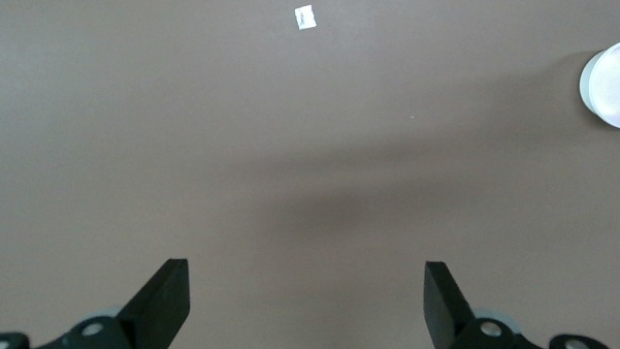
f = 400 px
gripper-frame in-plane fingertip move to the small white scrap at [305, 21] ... 1.1 inches to the left, 6.4 inches up.
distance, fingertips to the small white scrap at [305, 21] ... 17.6 inches.
